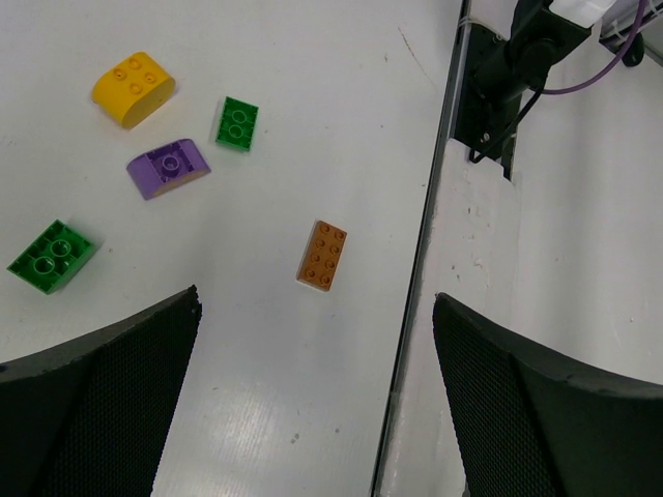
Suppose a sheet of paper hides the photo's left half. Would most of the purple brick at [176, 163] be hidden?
Yes.
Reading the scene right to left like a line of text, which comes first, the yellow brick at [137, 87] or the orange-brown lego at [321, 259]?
The orange-brown lego.
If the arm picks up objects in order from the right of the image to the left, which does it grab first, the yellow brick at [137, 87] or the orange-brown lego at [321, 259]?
The orange-brown lego.
